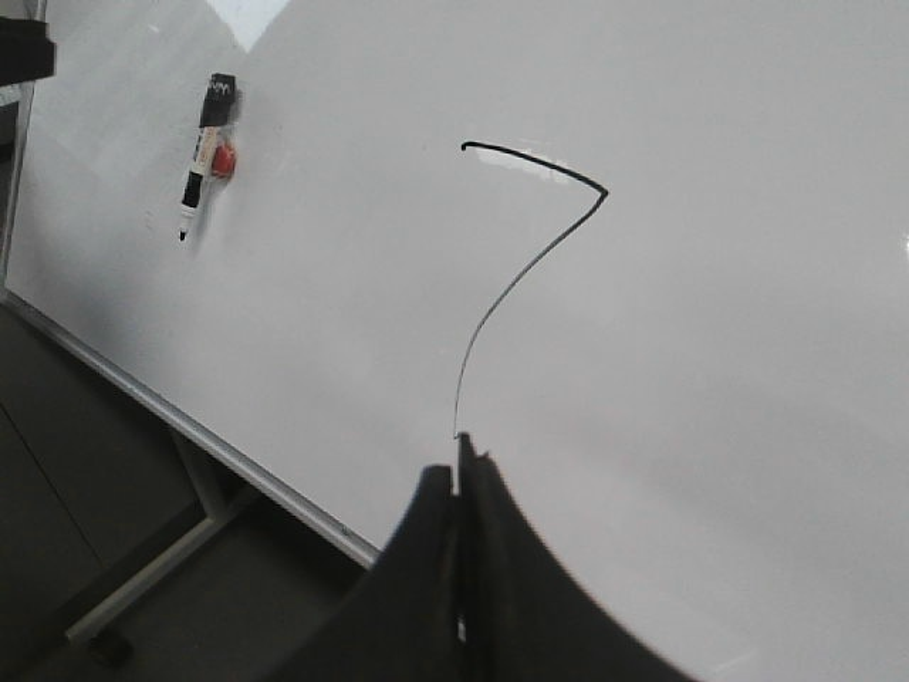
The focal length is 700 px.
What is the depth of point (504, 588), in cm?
7.6
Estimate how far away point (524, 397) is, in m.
0.439
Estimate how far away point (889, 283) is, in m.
0.328
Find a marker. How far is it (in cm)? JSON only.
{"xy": [222, 85], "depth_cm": 56.1}
